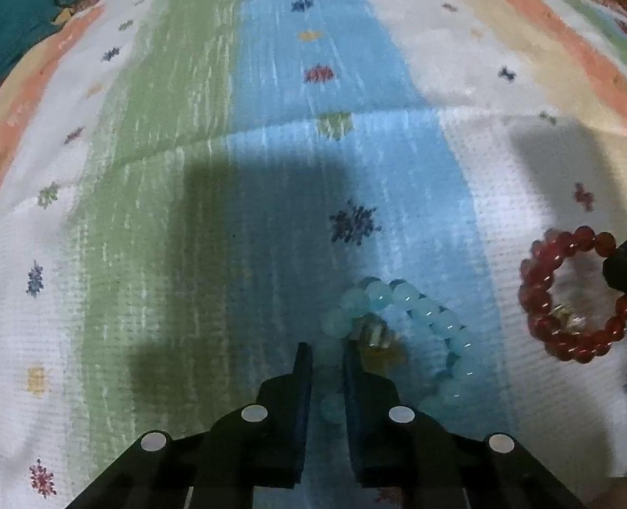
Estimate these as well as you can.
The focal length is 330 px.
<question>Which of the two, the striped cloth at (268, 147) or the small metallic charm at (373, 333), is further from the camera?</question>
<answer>striped cloth</answer>
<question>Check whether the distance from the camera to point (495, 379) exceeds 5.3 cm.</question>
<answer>Yes.</answer>
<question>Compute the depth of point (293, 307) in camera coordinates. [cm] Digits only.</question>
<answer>13.3</answer>
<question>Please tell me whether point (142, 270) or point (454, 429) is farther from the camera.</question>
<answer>point (142, 270)</answer>
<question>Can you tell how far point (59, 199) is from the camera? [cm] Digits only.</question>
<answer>16.2</answer>
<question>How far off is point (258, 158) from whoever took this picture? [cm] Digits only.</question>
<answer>16.2</answer>
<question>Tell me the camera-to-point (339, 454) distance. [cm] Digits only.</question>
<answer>11.0</answer>
